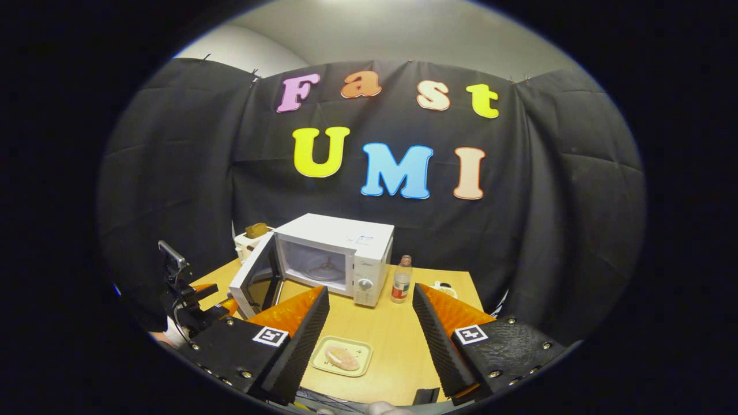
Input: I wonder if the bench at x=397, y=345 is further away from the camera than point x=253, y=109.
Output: no
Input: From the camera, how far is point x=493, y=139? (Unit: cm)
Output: 79.5 cm
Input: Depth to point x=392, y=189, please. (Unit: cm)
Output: 94.8 cm
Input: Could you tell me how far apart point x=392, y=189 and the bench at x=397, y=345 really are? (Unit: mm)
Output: 791 mm
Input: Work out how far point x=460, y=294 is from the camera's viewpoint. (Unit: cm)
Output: 64.8 cm
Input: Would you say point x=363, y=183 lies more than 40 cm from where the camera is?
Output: yes
